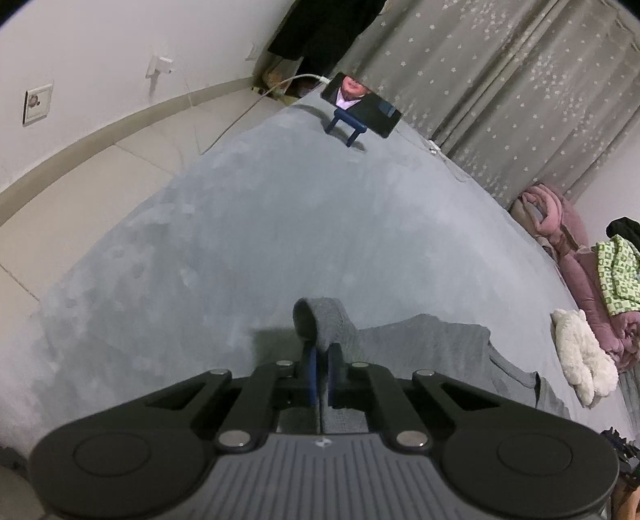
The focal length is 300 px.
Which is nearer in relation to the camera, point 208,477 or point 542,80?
point 208,477

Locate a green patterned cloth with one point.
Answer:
(618, 281)

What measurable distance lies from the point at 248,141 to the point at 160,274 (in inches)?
9.32

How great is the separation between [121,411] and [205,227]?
174mm

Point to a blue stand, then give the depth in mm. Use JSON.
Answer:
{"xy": [351, 120], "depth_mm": 567}

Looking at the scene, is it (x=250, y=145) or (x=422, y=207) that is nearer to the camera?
(x=250, y=145)

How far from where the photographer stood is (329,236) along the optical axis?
0.31 metres

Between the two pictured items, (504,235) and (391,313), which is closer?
(391,313)

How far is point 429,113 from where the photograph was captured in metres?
1.90

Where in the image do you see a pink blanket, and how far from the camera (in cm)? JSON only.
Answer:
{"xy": [563, 241], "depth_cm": 161.9}

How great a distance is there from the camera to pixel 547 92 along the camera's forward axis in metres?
1.52

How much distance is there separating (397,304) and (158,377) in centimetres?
23.3

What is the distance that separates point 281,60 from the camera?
5.802 feet

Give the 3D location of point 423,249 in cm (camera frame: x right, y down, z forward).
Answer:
(15.3, -1.6, 42.8)

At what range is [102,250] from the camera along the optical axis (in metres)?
0.16

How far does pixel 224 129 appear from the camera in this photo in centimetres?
130.7

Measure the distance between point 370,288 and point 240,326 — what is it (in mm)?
145

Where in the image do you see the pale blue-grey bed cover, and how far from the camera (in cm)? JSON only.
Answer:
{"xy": [239, 241], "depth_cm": 22.9}

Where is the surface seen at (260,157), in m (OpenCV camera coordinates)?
(-0.069, -0.121, 0.335)

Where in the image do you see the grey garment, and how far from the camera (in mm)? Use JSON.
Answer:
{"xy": [421, 346], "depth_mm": 266}

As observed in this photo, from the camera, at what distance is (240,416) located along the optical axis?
0.07 metres

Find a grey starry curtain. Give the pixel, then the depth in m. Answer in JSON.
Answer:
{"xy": [502, 79], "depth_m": 1.567}

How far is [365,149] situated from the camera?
2.010ft
